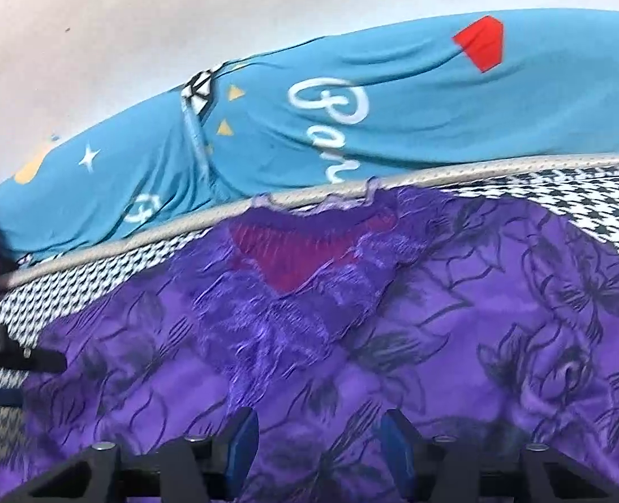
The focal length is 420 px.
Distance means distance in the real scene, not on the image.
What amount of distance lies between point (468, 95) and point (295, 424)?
13.85 inches

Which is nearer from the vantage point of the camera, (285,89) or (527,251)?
(527,251)

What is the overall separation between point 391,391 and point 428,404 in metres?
0.02

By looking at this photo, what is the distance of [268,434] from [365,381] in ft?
0.21

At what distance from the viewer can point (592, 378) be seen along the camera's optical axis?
6.87 inches

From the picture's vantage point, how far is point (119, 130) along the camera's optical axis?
0.53 meters

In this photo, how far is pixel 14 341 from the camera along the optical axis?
0.737 ft

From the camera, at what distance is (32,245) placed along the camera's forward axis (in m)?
0.64

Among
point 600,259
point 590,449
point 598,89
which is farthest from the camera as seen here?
point 598,89

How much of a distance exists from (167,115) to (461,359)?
17.57 inches

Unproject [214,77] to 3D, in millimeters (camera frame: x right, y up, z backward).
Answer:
(-114, 214, -477)

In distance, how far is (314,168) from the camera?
466 millimetres

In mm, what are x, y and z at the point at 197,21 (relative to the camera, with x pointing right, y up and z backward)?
(-149, 316, -500)

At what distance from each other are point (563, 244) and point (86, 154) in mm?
597

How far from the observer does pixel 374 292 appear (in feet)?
0.96

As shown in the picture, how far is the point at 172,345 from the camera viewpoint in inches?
12.09

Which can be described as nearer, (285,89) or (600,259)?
(600,259)

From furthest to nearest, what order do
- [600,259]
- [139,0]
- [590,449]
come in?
[139,0]
[600,259]
[590,449]

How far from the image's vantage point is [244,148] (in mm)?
479

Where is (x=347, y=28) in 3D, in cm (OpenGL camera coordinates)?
(4.4, 27.8, -47.0)

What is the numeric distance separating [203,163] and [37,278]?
368 mm

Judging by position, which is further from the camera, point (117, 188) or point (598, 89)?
point (117, 188)

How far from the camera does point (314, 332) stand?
0.945 feet
